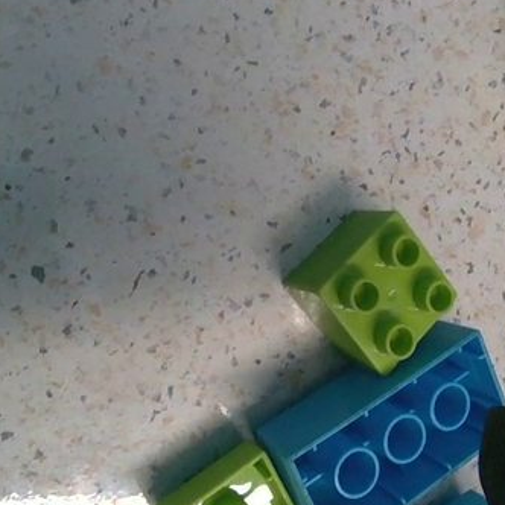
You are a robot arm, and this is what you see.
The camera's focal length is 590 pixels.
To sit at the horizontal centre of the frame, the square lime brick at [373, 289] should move left.
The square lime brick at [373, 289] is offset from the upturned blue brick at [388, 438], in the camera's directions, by 1 cm to the left, 4 cm up and 1 cm back.
